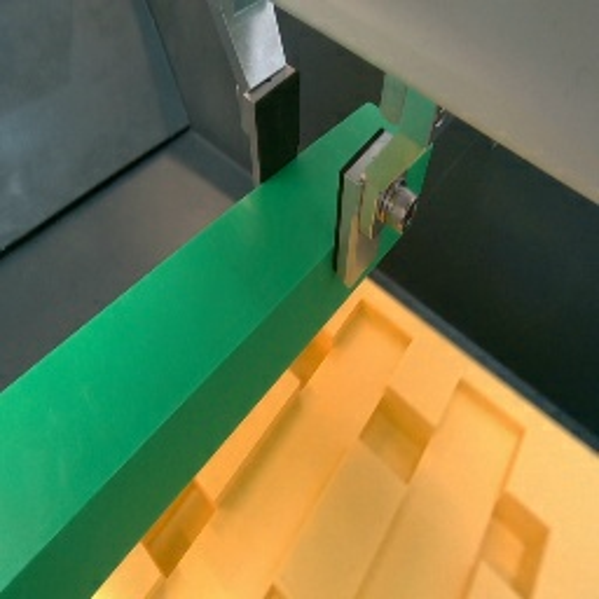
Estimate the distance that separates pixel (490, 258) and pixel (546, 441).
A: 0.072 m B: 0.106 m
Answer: B
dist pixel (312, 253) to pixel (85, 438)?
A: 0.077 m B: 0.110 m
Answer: A
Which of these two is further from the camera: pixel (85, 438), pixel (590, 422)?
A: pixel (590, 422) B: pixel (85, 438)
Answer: A
